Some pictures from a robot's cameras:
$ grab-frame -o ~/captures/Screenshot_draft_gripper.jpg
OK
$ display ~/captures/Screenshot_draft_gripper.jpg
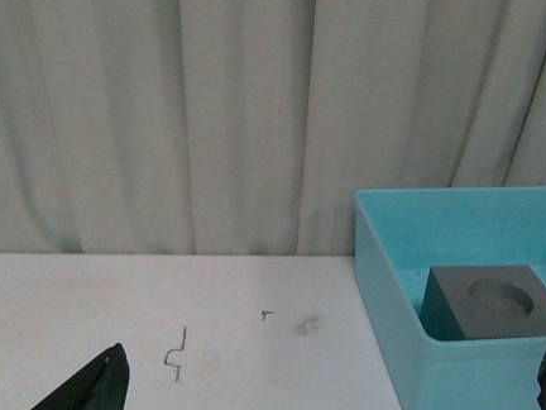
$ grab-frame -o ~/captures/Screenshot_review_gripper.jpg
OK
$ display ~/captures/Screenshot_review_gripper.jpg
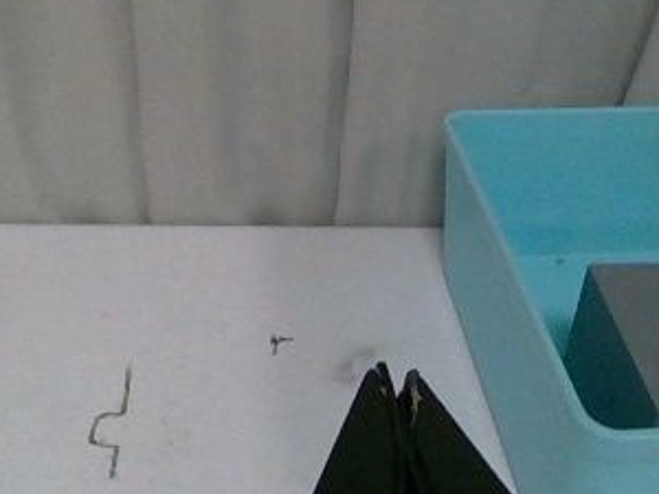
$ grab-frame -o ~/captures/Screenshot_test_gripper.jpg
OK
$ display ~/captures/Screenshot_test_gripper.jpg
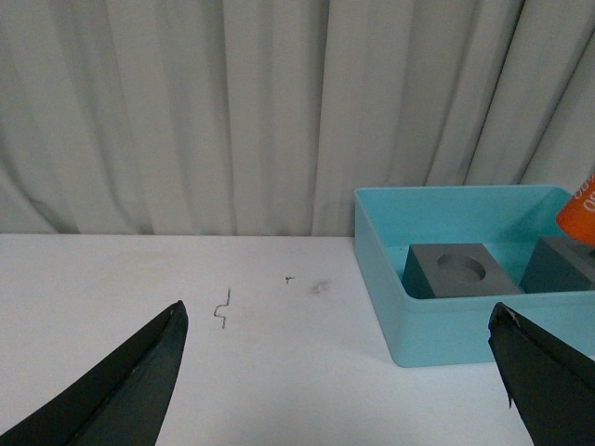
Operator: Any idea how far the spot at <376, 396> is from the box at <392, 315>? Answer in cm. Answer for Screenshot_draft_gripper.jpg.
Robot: ~7.1 cm.
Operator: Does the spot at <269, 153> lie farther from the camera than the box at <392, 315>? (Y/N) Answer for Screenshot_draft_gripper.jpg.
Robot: Y.
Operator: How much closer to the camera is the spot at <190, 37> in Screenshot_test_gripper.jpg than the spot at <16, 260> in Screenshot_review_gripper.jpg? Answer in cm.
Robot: 9.7 cm.
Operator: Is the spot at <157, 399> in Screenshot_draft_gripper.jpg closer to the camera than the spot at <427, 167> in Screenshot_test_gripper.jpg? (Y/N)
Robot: Y.
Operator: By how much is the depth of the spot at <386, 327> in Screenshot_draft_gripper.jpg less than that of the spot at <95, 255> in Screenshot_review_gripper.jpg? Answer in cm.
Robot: 11.4 cm.
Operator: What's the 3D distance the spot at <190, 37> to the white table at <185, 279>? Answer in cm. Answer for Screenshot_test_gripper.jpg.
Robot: ~30.8 cm.
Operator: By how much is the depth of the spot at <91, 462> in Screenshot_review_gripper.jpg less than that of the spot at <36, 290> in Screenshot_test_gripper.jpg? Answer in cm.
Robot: 7.1 cm.
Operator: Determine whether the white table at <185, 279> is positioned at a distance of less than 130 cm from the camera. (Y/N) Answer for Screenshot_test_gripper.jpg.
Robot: Y.
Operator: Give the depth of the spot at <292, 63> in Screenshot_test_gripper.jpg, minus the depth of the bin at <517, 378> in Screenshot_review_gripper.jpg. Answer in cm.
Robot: 6.0 cm.
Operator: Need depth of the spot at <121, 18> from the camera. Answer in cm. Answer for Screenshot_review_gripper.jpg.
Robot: ~47.6 cm.
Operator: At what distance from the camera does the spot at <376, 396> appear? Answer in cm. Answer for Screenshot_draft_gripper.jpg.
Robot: ~41.3 cm.
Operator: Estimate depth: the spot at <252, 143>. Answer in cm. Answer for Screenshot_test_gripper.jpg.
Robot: ~50.7 cm.
